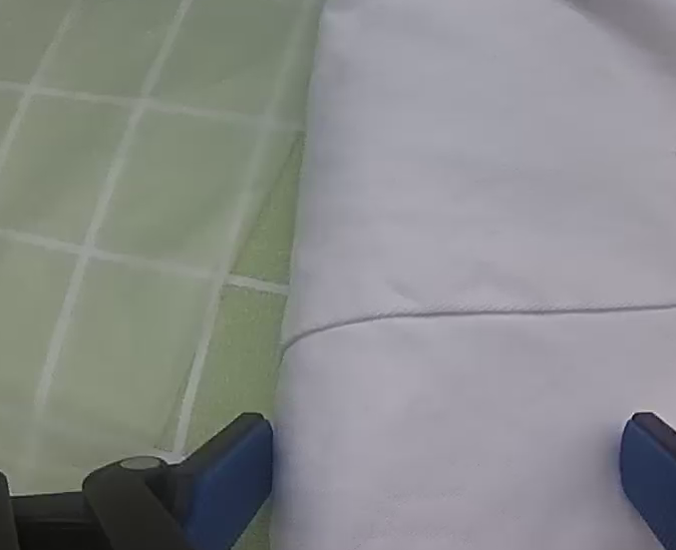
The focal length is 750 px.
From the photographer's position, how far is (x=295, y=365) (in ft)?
0.491

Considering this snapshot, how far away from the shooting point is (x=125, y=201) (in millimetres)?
192

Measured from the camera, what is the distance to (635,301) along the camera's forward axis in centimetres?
15.5

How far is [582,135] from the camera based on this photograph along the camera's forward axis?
170 mm

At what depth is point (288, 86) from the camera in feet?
0.672

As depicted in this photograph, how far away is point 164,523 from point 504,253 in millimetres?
97

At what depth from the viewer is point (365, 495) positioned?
0.455 feet

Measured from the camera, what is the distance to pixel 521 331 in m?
0.150

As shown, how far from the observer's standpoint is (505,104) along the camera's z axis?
0.562 feet

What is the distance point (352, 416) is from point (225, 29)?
12.9 cm

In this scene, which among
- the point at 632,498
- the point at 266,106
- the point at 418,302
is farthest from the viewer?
the point at 266,106

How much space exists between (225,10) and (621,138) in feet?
0.407

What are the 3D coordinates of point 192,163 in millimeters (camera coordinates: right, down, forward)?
(-39, -29, 197)

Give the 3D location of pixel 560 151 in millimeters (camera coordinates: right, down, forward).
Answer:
(52, -29, 168)

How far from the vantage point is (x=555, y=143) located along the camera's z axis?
169 millimetres

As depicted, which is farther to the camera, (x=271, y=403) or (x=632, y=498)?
(x=271, y=403)

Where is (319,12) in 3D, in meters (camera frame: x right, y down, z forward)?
(-0.007, -0.079, 0.215)

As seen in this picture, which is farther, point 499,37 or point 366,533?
point 499,37

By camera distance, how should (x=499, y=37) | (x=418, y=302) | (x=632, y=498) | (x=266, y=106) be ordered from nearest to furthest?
(x=632, y=498)
(x=418, y=302)
(x=499, y=37)
(x=266, y=106)

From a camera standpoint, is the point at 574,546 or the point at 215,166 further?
the point at 215,166

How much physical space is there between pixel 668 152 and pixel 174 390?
0.134 meters

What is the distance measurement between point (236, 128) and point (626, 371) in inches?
4.69
